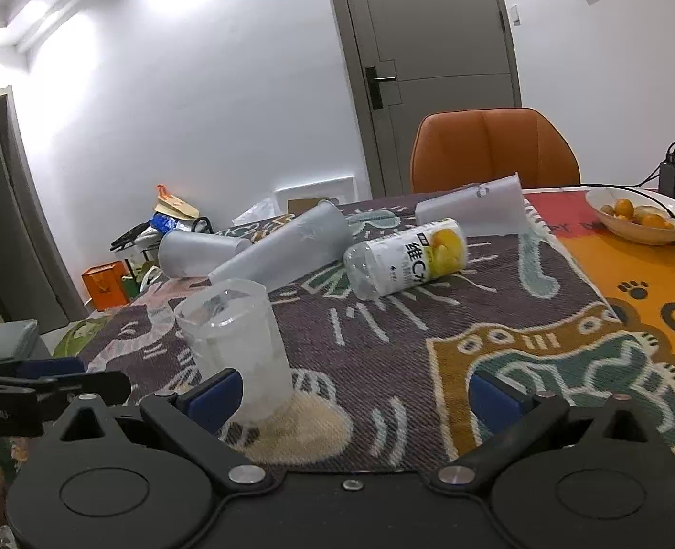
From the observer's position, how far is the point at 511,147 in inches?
33.08

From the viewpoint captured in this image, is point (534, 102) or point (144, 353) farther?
point (534, 102)

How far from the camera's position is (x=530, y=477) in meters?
0.048

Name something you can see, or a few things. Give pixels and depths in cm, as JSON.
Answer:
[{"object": "fruit bowl", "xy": [638, 214], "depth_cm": 39.7}]

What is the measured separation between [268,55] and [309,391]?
184.7cm

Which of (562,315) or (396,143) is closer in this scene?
(562,315)

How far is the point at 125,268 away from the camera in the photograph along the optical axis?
2.185 m

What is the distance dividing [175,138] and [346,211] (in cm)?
165.9

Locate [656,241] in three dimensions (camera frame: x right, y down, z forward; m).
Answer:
(0.445, -0.052, 0.348)

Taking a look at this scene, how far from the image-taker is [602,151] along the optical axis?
91.9cm

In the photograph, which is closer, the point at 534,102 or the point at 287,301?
the point at 287,301

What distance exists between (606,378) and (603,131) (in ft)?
3.678

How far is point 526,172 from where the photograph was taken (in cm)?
84.0

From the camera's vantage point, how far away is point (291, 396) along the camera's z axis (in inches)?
10.85

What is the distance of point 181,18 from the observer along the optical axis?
4.933 feet

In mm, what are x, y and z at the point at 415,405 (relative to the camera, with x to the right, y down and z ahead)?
(57, 96, 245)

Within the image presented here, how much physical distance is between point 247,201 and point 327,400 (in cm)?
187.9

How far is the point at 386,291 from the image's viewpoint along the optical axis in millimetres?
373
